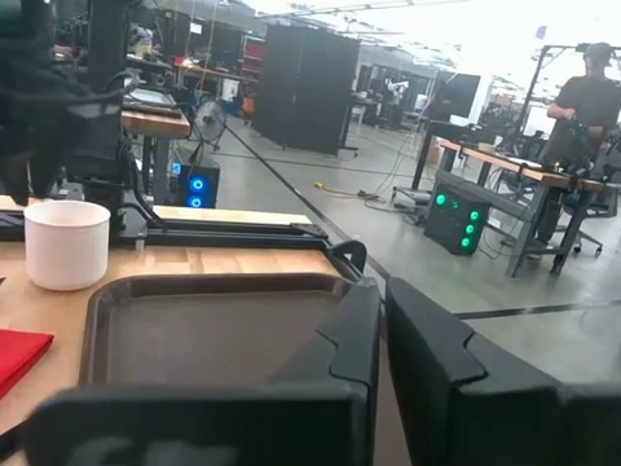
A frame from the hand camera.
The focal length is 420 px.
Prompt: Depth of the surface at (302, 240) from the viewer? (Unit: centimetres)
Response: 78 centimeters

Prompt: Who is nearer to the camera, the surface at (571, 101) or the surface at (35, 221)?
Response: The surface at (35, 221)

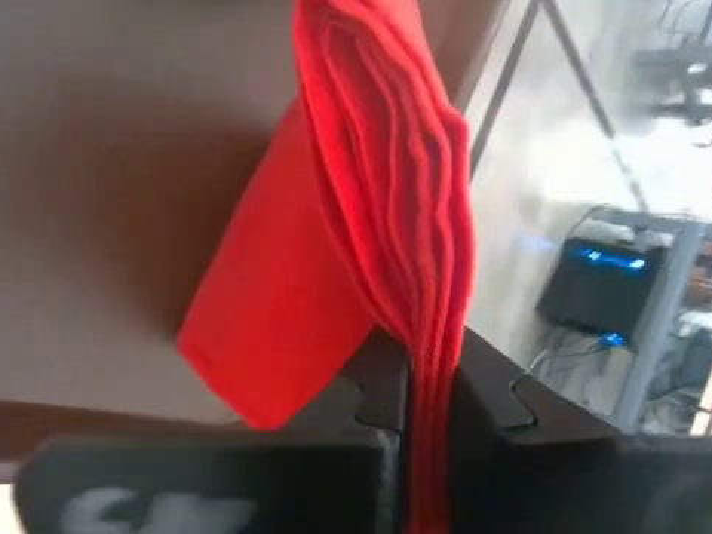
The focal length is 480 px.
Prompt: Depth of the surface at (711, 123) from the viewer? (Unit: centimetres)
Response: 303 centimeters

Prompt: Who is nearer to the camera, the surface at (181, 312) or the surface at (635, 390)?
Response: The surface at (181, 312)

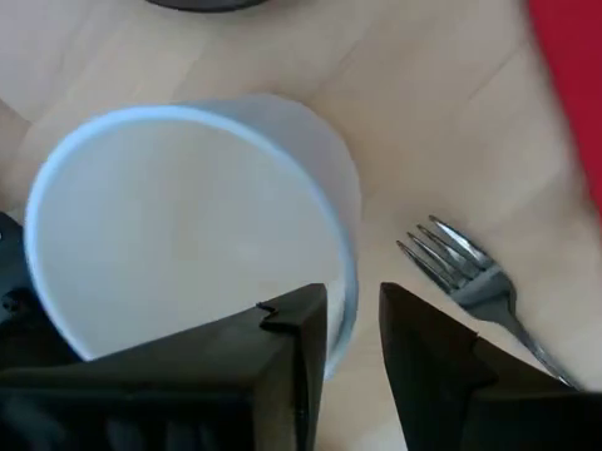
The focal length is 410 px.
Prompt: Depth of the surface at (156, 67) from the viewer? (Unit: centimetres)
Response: 18 centimeters

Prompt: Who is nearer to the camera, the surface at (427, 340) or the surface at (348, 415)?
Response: The surface at (427, 340)

